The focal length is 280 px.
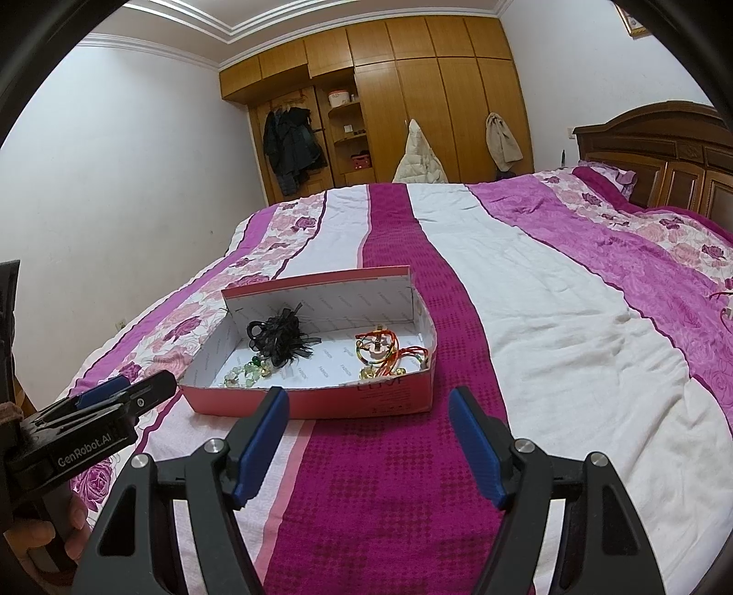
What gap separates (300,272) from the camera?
0.644 meters

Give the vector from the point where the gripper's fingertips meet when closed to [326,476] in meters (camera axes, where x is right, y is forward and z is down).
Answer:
(-0.033, 0.066, 0.089)

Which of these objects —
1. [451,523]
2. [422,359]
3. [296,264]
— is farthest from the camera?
[296,264]

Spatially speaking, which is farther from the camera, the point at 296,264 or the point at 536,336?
the point at 296,264

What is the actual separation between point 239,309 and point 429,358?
0.936 feet

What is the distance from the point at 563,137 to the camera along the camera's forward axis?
4.727ft

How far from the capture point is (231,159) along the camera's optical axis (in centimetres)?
233.8

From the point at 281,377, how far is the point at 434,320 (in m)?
0.214

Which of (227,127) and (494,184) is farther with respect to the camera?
(227,127)

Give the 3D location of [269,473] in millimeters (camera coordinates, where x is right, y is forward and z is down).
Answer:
(-82, 202, 132)

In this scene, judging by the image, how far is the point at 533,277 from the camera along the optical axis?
1.386 ft

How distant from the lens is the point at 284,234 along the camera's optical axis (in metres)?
1.078

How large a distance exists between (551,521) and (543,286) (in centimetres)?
36.6

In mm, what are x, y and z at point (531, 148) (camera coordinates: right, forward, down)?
(1598, 2011, -1637)

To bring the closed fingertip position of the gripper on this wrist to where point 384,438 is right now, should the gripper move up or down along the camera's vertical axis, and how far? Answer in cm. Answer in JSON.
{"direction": "down", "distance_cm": 6.6}

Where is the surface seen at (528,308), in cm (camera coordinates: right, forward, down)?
(22.1, 33.9, -1.2)

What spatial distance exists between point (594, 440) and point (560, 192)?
1.281m

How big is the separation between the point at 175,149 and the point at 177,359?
223.9cm

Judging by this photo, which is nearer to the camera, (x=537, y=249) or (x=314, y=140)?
(x=537, y=249)

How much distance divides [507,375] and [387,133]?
2569mm

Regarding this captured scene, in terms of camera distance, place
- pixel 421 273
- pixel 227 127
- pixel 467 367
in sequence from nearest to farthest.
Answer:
pixel 467 367
pixel 421 273
pixel 227 127

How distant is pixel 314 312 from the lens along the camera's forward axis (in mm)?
380

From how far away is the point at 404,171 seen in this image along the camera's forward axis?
2.234 meters

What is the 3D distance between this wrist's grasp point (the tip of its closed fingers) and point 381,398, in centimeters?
10.9

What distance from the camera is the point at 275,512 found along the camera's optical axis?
0.550ft

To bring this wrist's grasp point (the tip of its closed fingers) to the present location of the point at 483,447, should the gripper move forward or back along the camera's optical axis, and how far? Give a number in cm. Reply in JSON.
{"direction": "back", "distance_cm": 5.5}

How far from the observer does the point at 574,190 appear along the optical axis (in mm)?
960
